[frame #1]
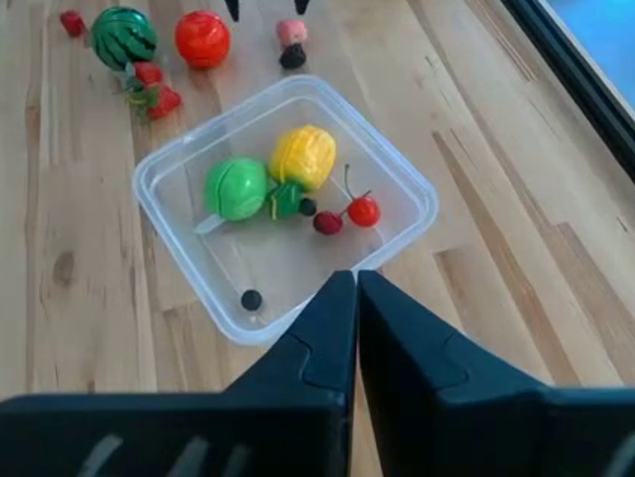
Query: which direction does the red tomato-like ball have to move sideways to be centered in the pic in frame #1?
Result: right
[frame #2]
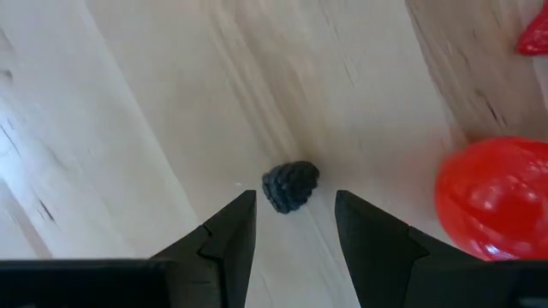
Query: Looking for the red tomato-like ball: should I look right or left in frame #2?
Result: right
